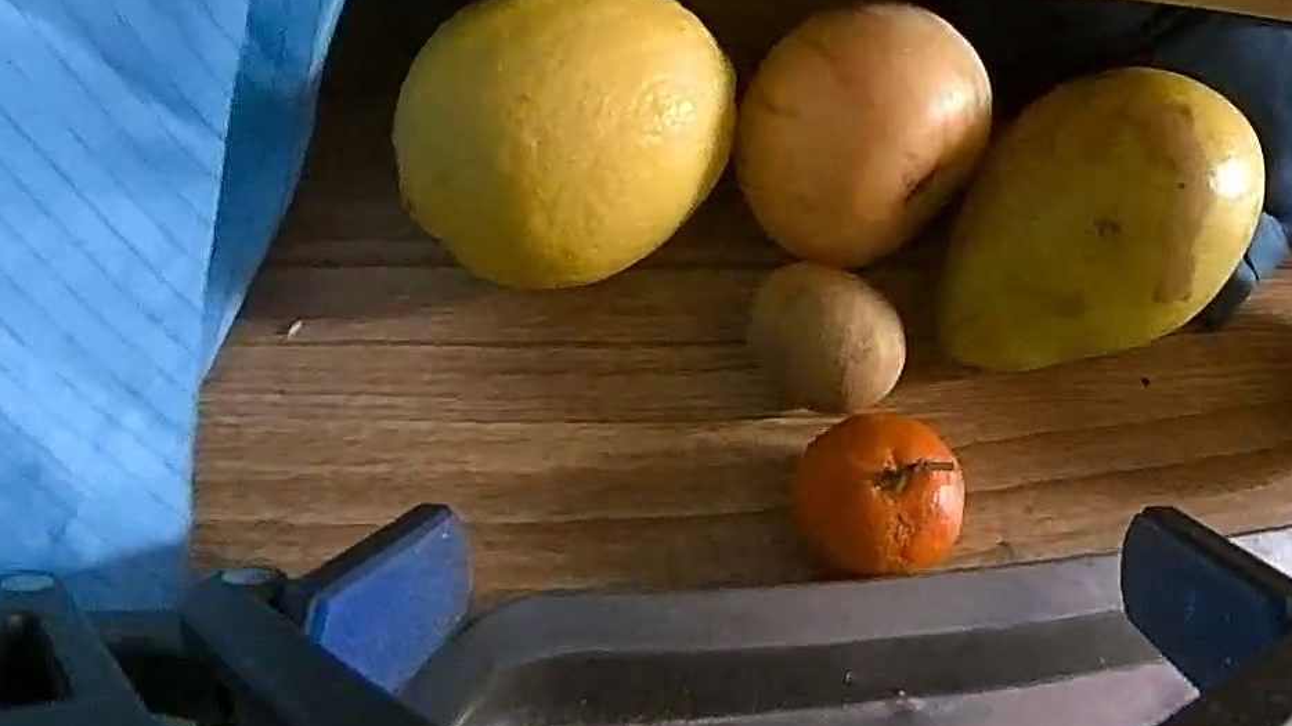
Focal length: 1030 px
How wide should I open the fingers to get around the lemon @ x=566, y=115, in cm?
5.7 cm
